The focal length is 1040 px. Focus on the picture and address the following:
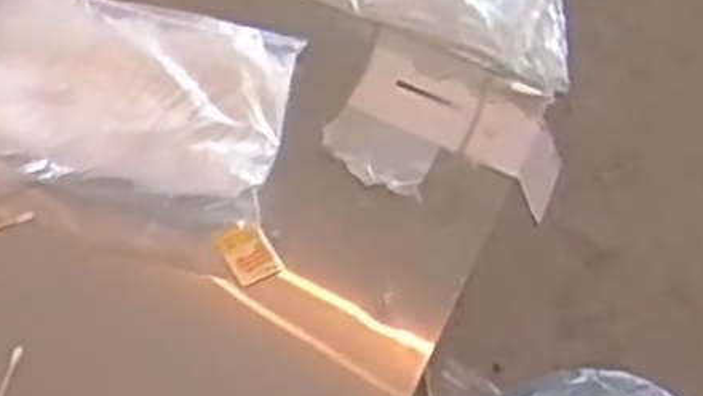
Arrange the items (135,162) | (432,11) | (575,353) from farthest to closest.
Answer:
(575,353)
(432,11)
(135,162)

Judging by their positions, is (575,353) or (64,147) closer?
(64,147)

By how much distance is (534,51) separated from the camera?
0.805m

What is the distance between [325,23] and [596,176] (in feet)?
2.453

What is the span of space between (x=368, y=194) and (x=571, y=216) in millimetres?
815

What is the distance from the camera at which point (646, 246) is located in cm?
142.0

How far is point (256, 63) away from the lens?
70.5 centimetres

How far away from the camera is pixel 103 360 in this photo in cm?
75.2

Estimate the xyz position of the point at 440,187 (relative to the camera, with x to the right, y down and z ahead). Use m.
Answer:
(0.057, -0.007, 0.711)

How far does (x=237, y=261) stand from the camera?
65.3 cm

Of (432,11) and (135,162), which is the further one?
(432,11)

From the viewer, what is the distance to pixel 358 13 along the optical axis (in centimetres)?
79.7

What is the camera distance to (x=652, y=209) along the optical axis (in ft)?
4.560

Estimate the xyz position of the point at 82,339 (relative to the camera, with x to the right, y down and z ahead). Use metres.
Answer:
(-0.199, 0.105, 0.753)

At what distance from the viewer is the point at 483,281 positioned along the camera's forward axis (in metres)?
1.252

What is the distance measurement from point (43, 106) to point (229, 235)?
144 mm

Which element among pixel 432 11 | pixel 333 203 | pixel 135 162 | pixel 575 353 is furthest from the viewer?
pixel 575 353

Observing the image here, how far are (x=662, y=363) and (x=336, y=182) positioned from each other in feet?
2.498

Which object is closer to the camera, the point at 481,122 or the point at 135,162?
the point at 135,162

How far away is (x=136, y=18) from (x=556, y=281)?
768 millimetres

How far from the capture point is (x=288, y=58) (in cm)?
72.2

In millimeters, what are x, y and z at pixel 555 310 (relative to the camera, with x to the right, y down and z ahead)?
(243, 136, 1325)

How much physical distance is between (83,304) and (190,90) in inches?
7.26
